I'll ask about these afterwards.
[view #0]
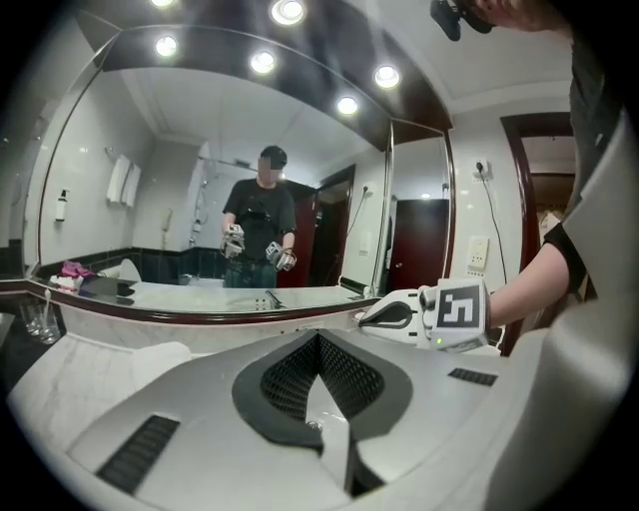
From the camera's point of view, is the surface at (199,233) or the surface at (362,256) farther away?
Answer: the surface at (199,233)
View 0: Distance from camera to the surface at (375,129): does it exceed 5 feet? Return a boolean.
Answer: false
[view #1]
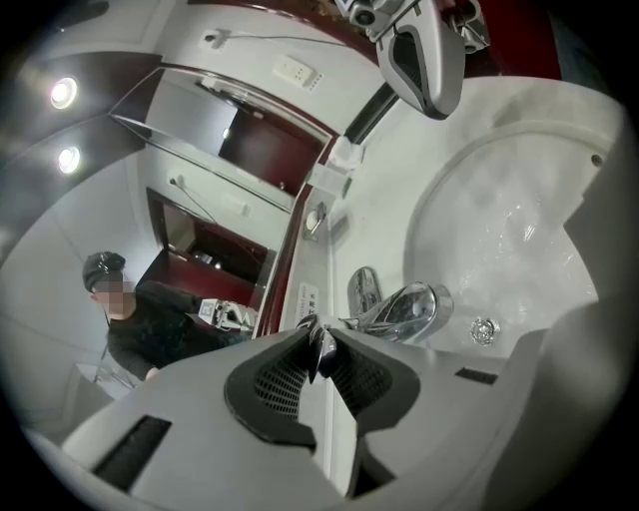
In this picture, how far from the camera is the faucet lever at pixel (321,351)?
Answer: 0.3 feet
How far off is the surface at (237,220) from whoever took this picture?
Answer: 2.9 feet
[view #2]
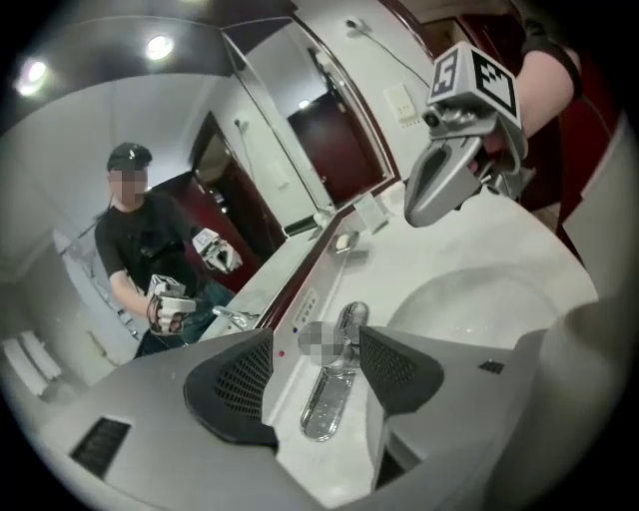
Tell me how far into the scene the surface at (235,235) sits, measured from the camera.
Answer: 5.0 feet
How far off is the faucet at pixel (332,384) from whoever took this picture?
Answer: 0.7 feet
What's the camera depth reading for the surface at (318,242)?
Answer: 1.3 feet
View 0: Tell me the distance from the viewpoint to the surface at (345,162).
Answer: 4.7 feet
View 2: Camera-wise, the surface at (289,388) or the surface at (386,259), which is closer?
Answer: the surface at (289,388)
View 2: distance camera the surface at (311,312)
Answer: 1.1 feet
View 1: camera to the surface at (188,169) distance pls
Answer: 2.1 feet
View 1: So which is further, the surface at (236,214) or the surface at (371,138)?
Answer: the surface at (236,214)
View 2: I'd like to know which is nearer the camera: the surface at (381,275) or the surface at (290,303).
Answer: the surface at (290,303)
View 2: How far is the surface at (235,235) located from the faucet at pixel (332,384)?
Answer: 5.5 feet
